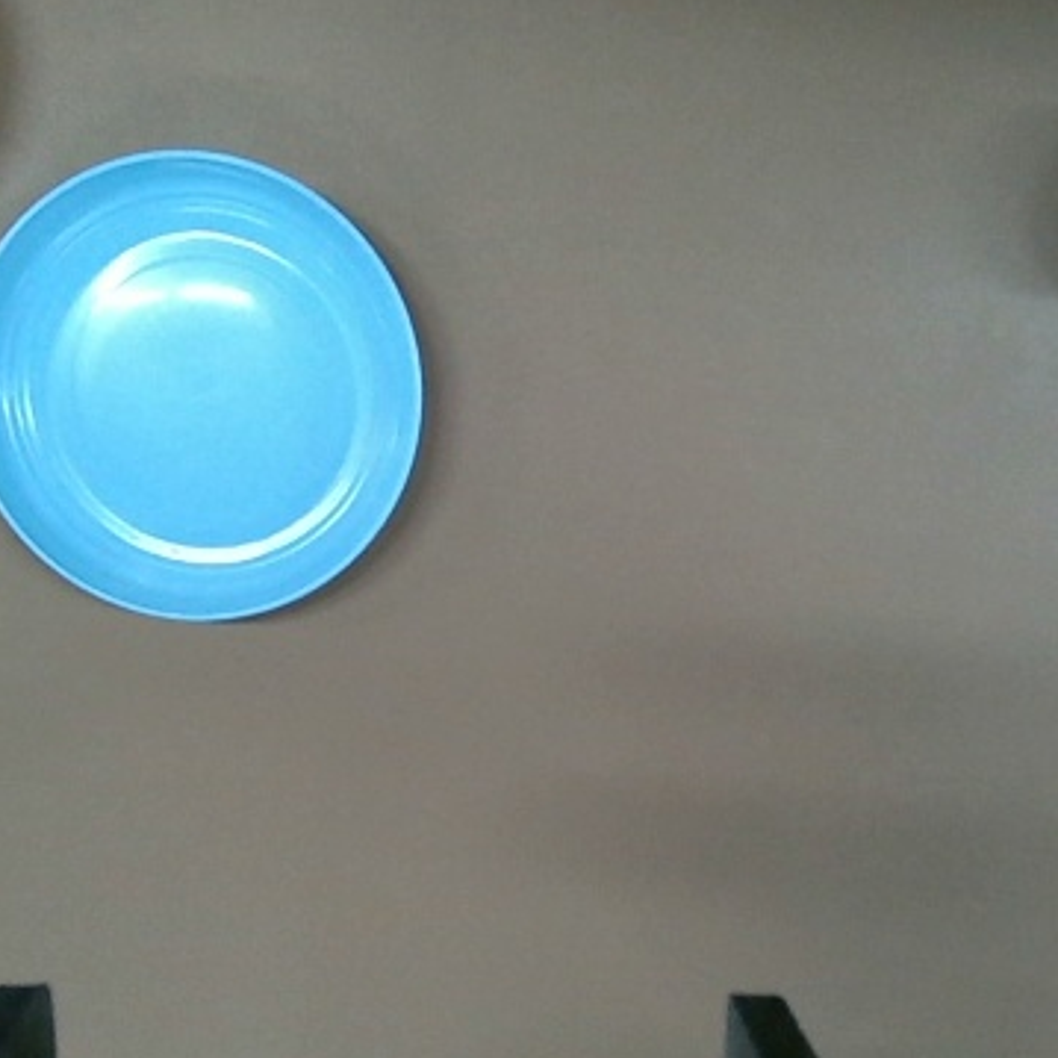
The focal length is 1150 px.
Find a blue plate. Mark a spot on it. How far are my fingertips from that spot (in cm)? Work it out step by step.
Where the fingertips would meet: at (400, 1021), depth ≈ 16.4 cm
Blue plate: at (190, 378), depth ≈ 50.6 cm
Forward = object depth − fingertip depth = 50.6 − 16.4 = 34.2 cm
Right of the fingertips ≈ -11.6 cm
Down from the fingertips ≈ -16.1 cm
Straight-line distance = √(forward² + right² + down²) = √(34.2² + (-11.6)² + (-16.1)²) = 39.5 cm
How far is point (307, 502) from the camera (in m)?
0.516
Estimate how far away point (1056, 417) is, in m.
0.517
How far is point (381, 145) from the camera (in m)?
0.493
